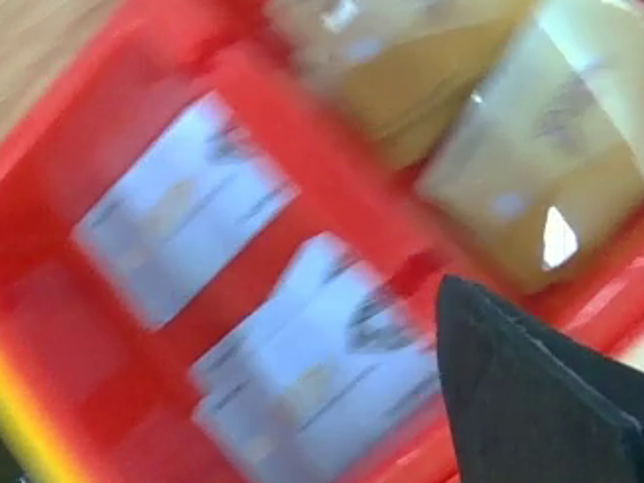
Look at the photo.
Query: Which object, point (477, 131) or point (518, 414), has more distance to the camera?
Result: Point (477, 131).
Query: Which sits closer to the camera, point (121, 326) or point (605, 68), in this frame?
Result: Point (605, 68).
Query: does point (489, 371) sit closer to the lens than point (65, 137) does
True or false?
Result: True.
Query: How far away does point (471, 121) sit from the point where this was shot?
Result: 11.6 in.
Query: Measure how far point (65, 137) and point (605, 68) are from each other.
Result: 7.1 in.
